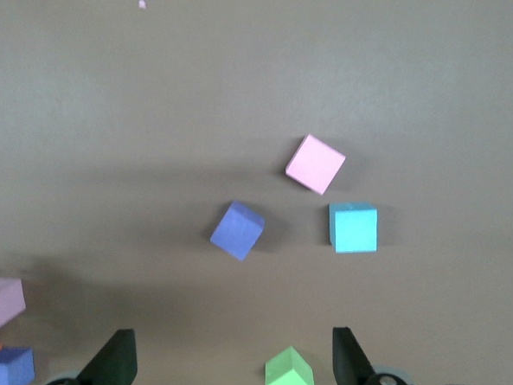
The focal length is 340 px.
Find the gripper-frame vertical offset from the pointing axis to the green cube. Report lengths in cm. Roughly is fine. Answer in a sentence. Jog 25 centimetres down.
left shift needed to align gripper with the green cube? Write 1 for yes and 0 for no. 0
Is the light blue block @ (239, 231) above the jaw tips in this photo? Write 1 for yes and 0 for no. 1.
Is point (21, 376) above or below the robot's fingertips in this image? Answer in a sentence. In the image, point (21, 376) is below the robot's fingertips.
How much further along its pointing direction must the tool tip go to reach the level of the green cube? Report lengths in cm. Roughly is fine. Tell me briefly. About 35 centimetres along the axis.
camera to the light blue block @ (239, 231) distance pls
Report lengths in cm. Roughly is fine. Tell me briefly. Roughly 49 centimetres.
